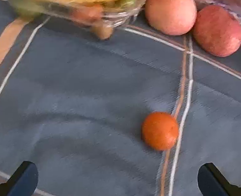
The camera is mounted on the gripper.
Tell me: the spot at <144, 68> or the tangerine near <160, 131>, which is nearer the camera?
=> tangerine near <160, 131>
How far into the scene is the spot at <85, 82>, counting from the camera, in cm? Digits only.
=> 20.4
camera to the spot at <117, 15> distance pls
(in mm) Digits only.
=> 188
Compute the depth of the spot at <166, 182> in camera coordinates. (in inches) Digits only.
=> 6.9
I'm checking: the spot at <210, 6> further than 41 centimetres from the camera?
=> No.
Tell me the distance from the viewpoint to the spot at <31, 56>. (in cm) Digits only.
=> 20.6
